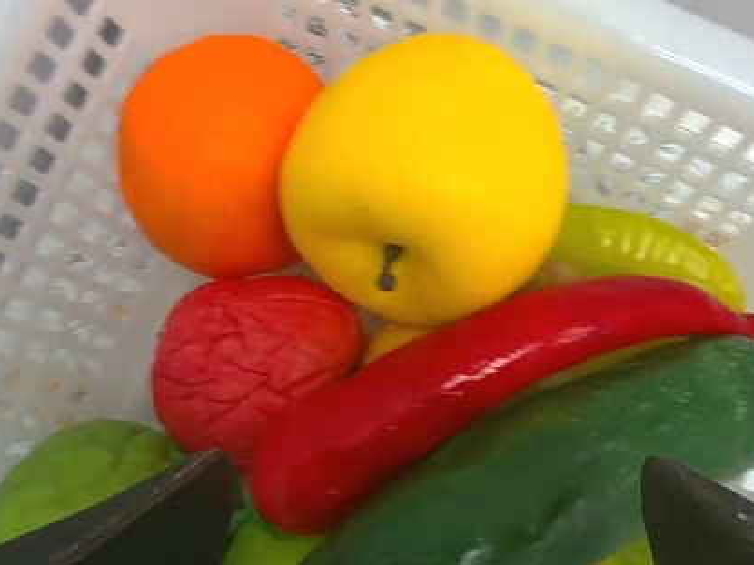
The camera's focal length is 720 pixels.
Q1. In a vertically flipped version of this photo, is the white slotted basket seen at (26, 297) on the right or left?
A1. left

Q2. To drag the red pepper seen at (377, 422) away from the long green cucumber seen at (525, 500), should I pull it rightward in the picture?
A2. no

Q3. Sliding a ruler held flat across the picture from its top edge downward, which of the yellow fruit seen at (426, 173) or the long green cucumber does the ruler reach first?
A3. the yellow fruit

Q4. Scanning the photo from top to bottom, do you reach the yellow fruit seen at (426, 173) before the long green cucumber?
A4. yes

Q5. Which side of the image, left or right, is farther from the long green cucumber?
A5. left

